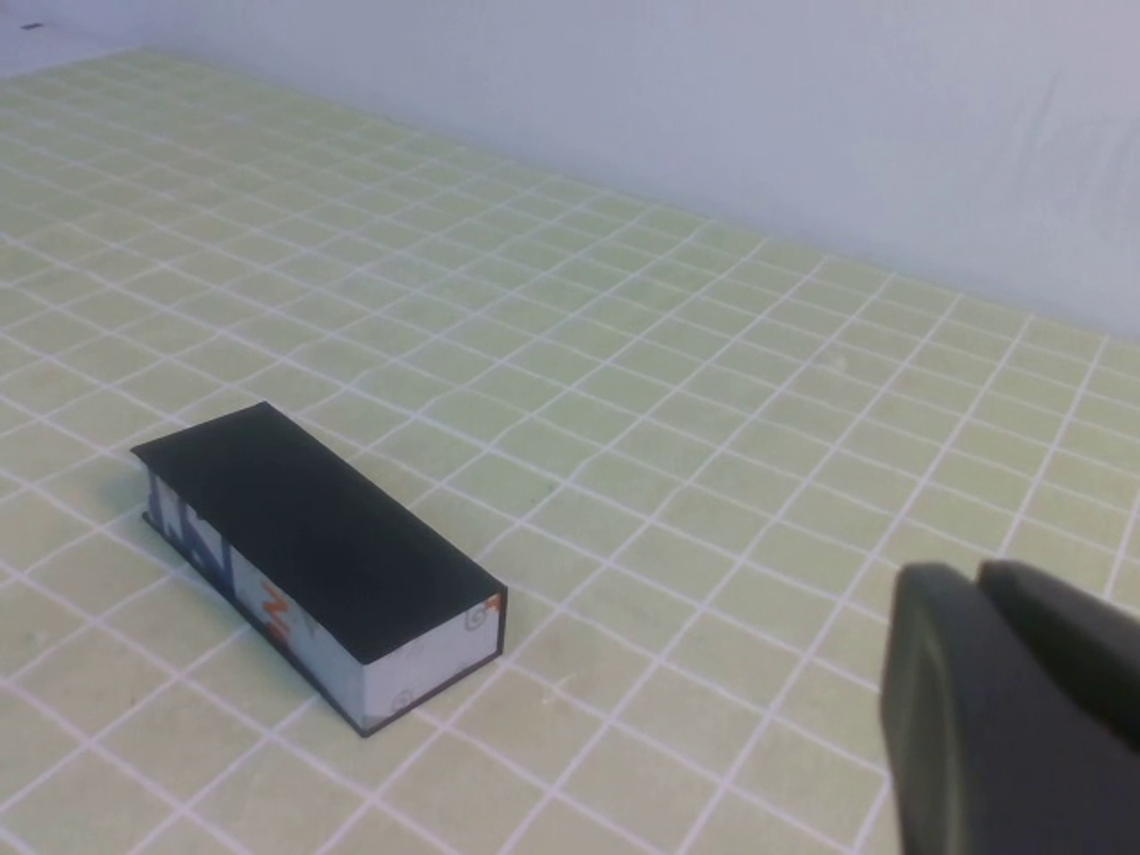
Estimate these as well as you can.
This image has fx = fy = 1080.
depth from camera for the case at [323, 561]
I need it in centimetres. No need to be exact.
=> 42 cm
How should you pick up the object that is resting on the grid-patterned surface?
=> Grip it gently across its narrower width, near the middle, so that it stays level and isn't crushed.
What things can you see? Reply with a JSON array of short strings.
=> ["black-topped rectangular box", "pale green surface with a white grid", "plain pale wall", "dark gripper fingers"]
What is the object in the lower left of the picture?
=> a rectangular box with a black top
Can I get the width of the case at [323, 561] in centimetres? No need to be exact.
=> 7 cm
